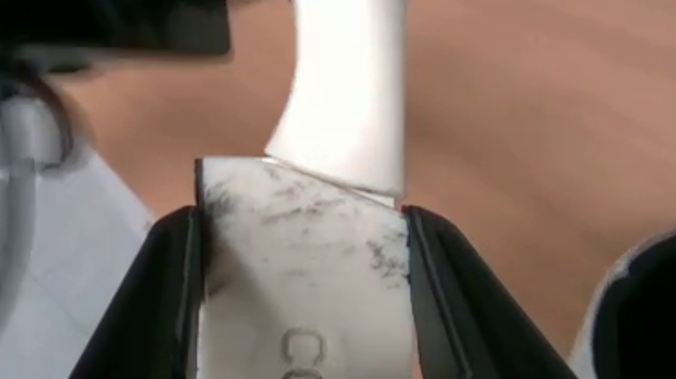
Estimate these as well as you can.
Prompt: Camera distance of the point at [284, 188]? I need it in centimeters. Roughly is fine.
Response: Approximately 13 cm.

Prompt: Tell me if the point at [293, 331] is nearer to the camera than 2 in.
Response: no

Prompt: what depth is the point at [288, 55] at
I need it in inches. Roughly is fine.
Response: The camera is 32 in from the point at [288, 55].

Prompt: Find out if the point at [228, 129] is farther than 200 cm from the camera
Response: no

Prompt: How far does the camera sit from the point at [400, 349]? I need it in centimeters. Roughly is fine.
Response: Estimated at 12 cm.

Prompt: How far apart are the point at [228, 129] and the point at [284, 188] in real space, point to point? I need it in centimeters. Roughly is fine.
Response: Roughly 60 cm.

